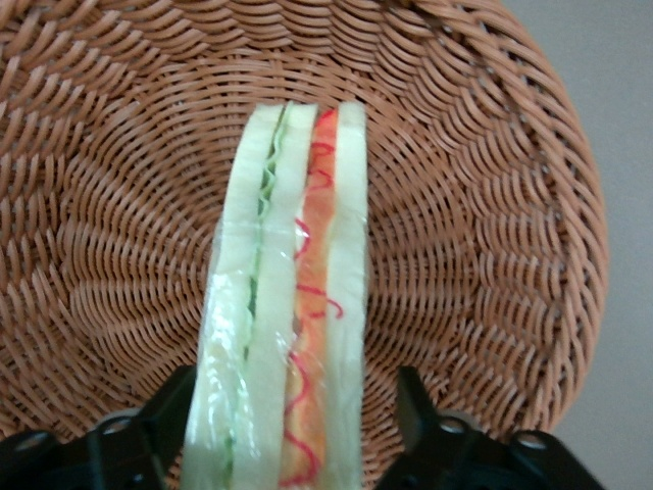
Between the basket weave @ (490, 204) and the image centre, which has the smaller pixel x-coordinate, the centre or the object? the centre
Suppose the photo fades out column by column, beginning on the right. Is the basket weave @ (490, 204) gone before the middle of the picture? yes
